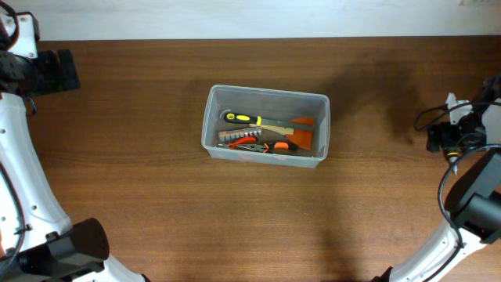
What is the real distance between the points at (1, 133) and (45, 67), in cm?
21.0
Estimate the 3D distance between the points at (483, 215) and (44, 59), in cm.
72.1
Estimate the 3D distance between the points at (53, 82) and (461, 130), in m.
0.822
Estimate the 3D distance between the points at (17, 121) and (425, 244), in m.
0.660
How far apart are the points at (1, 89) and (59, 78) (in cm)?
18.7
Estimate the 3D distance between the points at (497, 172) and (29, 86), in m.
0.695
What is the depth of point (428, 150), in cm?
91.0
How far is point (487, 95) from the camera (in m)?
0.682
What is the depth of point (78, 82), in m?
0.611
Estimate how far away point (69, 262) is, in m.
0.433
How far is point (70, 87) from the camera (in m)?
0.607
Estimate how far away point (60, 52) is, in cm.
60.1
